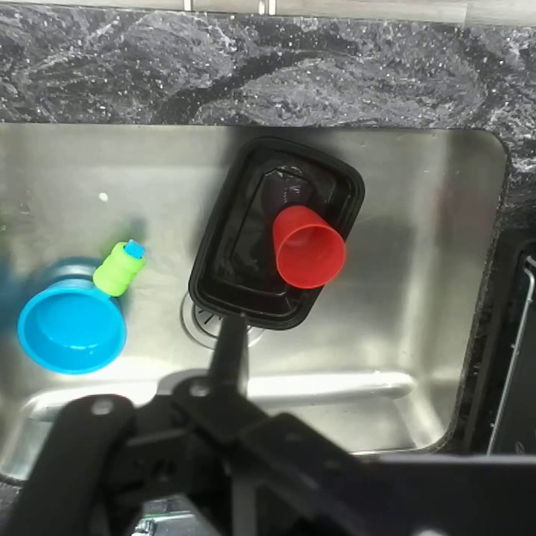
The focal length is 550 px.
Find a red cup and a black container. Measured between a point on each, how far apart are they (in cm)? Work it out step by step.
Red cup: at (317, 265), depth ≈ 61.8 cm
Black container: at (284, 176), depth ≈ 63.0 cm
Gap in the image plane ≈ 11.0 cm
Depth gap = 63.0 - 61.8 = 1.2 cm
Distance = sqrt(gap in the image plane^2 + depth gap^2) = sqrt(11.0^2 + 1.2^2) = 11.1 cm
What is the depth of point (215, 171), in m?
0.62
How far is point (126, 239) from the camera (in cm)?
64.1
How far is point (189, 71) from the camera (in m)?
0.43
